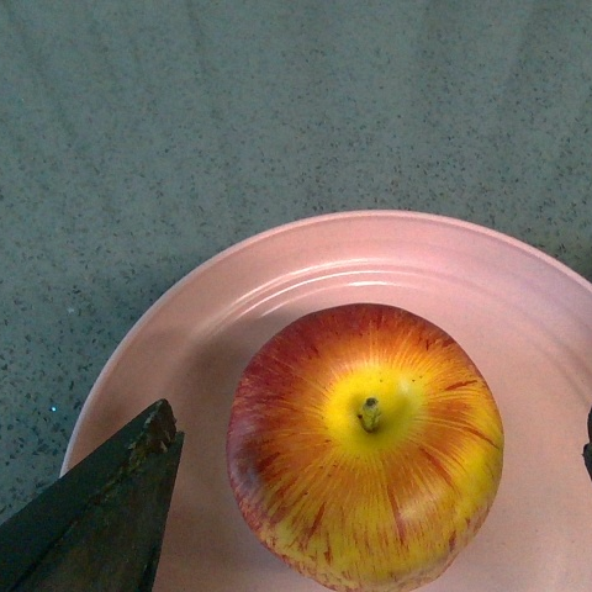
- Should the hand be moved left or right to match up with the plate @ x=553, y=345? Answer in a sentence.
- To bring the tool in line with the plate @ x=553, y=345, nudge it right.
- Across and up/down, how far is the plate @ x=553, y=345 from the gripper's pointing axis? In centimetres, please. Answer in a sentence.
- In gripper coordinates, pointing the fingers straight at the plate @ x=553, y=345 calls for a shift of 7.4 cm right and 3.4 cm down.
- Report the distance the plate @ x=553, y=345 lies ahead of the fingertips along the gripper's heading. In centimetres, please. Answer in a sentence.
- Counting only the direction the gripper points, the plate @ x=553, y=345 is ahead of the jaw tips by 7.1 cm.
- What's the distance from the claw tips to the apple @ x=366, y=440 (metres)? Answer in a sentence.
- Distance from the claw tips to the apple @ x=366, y=440 is estimated at 0.010 m.
